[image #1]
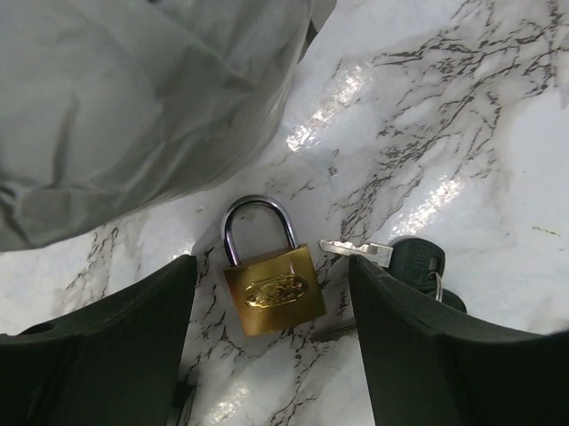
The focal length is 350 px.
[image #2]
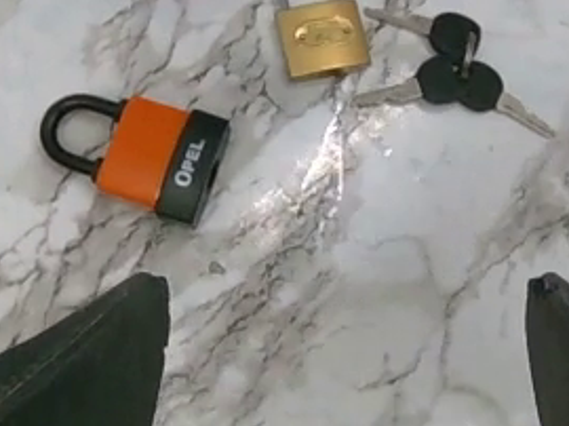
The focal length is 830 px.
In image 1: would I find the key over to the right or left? Right
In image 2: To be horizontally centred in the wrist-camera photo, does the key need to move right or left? Left
